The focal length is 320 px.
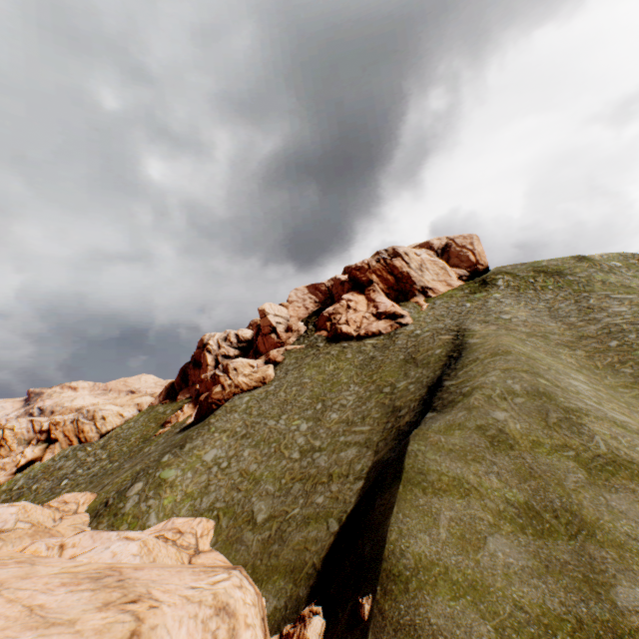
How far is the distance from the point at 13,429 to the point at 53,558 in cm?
7088

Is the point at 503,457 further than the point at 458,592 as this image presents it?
Yes

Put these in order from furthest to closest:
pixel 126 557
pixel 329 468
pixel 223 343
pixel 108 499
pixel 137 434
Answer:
pixel 223 343, pixel 137 434, pixel 108 499, pixel 329 468, pixel 126 557

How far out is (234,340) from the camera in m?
64.2

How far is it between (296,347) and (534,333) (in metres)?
31.1

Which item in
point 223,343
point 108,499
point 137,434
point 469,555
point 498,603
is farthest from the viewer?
point 223,343

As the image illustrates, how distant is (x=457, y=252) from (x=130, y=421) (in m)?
67.0

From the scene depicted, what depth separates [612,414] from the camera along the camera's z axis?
15.5 metres

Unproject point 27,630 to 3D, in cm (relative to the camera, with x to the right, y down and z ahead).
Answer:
(-678, 722, 741)

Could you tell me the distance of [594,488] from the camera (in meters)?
11.2

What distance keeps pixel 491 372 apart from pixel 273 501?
16822 millimetres

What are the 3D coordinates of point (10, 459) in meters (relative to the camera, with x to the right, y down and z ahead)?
(-51.35, 23.31, 53.09)

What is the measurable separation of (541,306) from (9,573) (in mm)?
48850

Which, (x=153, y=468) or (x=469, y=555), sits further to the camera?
(x=153, y=468)

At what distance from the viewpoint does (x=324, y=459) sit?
24.1 meters

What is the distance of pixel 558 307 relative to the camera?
126ft

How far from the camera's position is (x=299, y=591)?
14.0 metres

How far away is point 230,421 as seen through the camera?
34.0 metres

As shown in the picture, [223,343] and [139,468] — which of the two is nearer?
[139,468]

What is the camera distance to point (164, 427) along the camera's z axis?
158 ft

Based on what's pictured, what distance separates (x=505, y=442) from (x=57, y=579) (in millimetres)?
16580

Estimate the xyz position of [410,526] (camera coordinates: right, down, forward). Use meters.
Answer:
(3.15, 7.14, 11.01)

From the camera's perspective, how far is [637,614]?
7.51 meters
